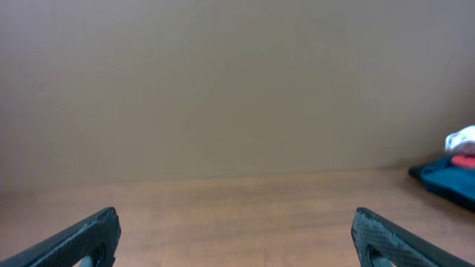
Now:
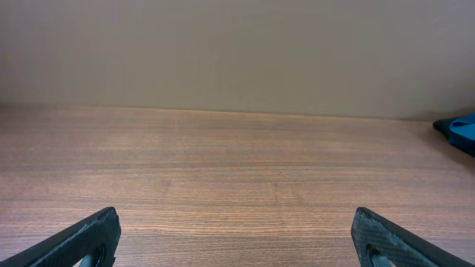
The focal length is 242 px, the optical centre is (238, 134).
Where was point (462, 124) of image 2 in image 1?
[431, 171]
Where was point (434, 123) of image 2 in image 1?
[409, 170]
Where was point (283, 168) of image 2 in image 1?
[272, 235]
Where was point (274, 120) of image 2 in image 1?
[260, 184]
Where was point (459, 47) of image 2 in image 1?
[411, 103]
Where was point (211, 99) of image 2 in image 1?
[198, 169]
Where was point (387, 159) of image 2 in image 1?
hidden
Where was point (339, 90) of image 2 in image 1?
[316, 149]
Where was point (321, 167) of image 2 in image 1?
[309, 230]
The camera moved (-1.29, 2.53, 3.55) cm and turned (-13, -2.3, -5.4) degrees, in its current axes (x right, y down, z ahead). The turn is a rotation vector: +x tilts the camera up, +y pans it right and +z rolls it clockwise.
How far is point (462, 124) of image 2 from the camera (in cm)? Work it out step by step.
Same point in image 1: (431, 171)
Lens distortion: small
Corrected for the turn = (431, 171) rotated by (13, 2.3, 5.4) degrees = (442, 135)
Disparity in x = 442 − 462 = -20 px
Pixels from centre = 442 − 238 = 204 px
Depth = (focal length × move right − pixels from centre × move ahead) / disparity = (242 × (-1.29) − 204 × 3.55) / (-20) = (-312.18 − 724.2) / (-20) = -1036.38 / (-20) = 51.8 cm
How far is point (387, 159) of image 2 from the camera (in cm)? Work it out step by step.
Same point in image 1: hidden, so can't triangulate
Estimated depth ≈ 47.7 cm
